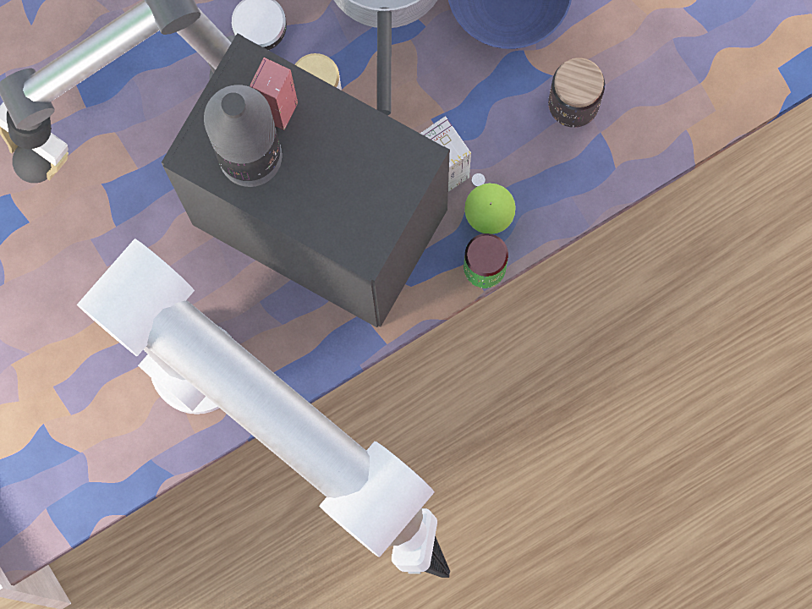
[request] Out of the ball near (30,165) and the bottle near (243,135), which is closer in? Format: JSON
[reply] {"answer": "bottle"}
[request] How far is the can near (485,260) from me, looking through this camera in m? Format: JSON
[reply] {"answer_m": 3.76}
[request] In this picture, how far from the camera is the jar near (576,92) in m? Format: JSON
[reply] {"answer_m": 3.78}
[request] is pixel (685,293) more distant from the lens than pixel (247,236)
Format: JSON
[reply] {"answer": true}
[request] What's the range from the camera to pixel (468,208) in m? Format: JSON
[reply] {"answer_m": 3.84}
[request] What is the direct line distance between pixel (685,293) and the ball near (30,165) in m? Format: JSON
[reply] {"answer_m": 1.31}
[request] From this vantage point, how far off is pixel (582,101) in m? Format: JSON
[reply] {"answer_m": 3.77}
